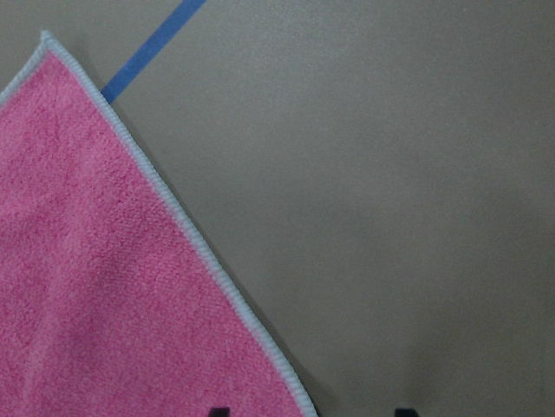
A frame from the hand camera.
- the spot at (323, 392) z-depth (centimetres): 17
- the spot at (367, 245) z-depth (centimetres): 17
- the spot at (177, 343) z-depth (centimetres): 18
